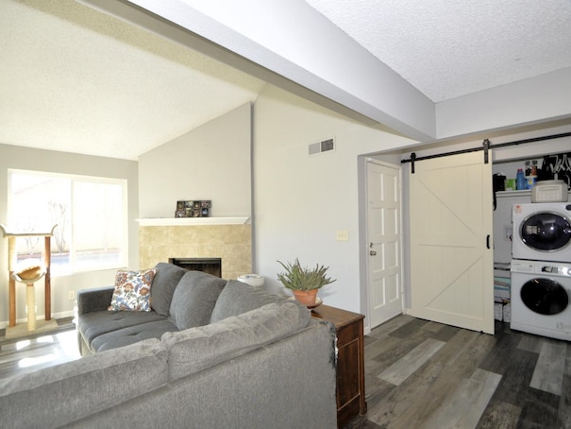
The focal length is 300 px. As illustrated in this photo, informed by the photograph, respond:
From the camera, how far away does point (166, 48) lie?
2.87 metres

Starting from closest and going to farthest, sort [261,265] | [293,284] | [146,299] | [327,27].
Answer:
[327,27]
[293,284]
[146,299]
[261,265]

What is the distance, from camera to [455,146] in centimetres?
354

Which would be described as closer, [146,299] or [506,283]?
[146,299]

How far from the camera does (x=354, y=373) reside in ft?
6.36

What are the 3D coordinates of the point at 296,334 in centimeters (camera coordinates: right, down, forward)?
(6, 62, 151)

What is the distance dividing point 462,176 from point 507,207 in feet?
3.47

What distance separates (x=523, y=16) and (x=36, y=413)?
105 inches

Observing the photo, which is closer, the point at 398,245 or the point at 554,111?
the point at 554,111

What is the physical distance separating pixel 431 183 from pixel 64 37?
395cm

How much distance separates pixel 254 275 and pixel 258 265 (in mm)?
352

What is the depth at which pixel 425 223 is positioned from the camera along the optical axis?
374 cm

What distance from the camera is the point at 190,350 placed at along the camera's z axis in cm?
118

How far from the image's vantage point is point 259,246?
4.48m

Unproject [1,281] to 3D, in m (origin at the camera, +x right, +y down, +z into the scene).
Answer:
(-3.66, 0.86, 3.86)

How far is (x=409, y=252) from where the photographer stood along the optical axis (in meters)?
3.91

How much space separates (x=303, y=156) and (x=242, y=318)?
2713mm

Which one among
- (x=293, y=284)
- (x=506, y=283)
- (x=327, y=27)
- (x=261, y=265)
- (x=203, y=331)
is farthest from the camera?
(x=261, y=265)

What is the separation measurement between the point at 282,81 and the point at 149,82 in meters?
1.82

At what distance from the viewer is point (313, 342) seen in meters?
1.55

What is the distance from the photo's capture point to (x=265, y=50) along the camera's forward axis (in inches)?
50.0

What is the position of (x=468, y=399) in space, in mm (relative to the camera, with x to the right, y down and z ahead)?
(1325, 1335, 2130)

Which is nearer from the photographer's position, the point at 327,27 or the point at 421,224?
the point at 327,27
